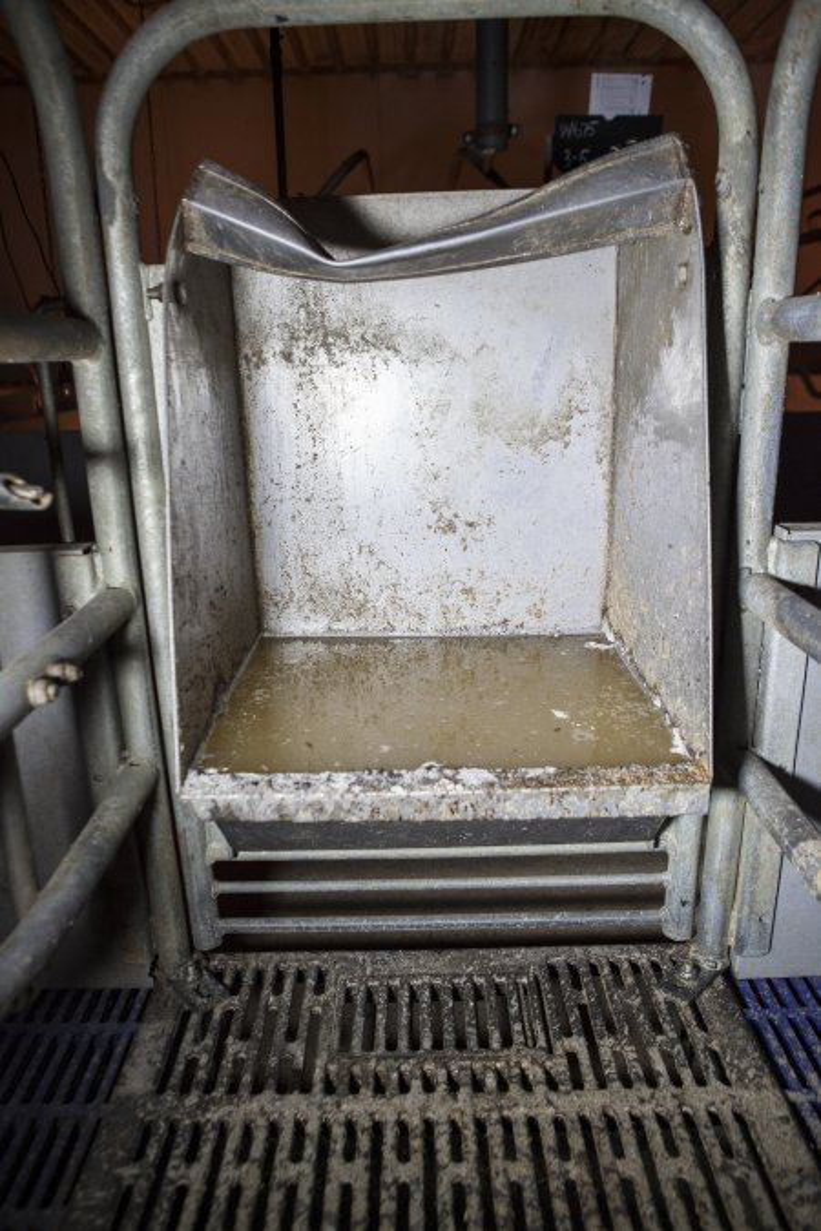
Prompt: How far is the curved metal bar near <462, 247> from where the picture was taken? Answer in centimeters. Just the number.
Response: 88.6

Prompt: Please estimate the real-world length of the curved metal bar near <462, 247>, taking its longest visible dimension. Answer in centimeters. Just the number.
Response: 41.0

